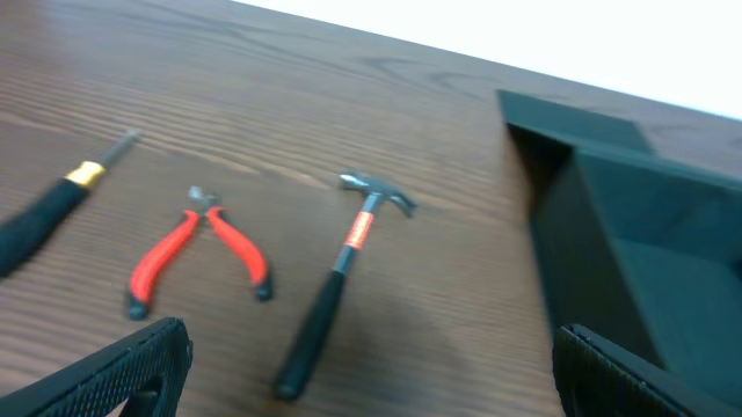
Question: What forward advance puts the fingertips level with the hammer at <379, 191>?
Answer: 21.8 cm.

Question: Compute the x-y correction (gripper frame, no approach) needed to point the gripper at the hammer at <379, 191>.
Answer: Right: 0.6 cm; down: 5.3 cm.

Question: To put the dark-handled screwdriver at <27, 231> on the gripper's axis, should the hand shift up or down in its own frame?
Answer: Down.

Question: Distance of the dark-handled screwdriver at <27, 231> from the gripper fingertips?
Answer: 24.8 cm.

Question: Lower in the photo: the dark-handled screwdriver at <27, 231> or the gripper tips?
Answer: The gripper tips.

